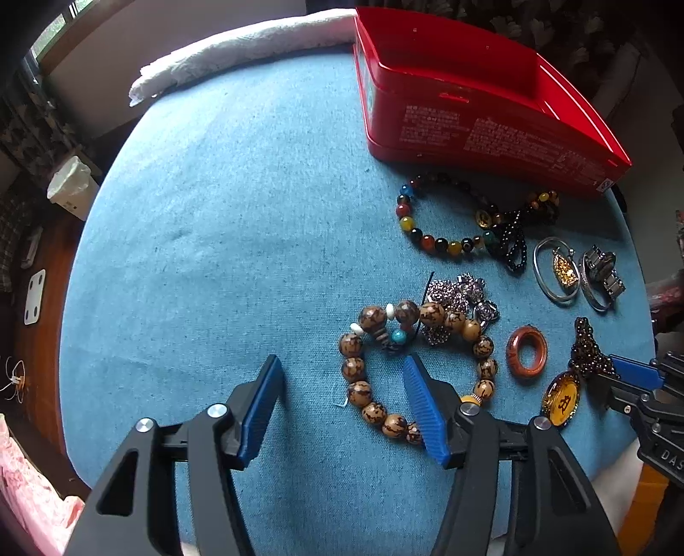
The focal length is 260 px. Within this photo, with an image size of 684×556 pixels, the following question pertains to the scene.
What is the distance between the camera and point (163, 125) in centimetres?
18.4

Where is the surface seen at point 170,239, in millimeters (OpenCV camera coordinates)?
(-111, -33, 141)

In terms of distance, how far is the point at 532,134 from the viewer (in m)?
0.113

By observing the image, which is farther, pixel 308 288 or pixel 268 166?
pixel 268 166

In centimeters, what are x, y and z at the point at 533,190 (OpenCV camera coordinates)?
(15.2, -8.0, 15.6)

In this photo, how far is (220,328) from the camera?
0.410 ft

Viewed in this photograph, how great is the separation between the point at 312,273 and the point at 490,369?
10.2 cm

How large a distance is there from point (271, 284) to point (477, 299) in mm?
109

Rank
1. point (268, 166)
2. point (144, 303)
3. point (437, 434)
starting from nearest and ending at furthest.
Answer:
point (437, 434) < point (144, 303) < point (268, 166)

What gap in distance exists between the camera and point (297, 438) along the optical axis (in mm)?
109

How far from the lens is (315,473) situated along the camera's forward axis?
103 mm

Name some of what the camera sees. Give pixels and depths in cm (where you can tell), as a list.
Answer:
- brown bead bracelet [355,385]
- open red box [462,86]: 9.5 cm
- blue cloth [214,214]: 14.6 cm
- silver chain [458,300]
- white towel [240,51]
- multicoloured bead bracelet [411,218]

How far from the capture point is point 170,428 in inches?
2.45

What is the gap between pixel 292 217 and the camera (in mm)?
144

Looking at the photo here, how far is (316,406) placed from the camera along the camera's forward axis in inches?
4.48

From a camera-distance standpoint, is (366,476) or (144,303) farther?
(144,303)

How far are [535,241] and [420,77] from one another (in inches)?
5.05

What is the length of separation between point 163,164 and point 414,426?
25.5 cm
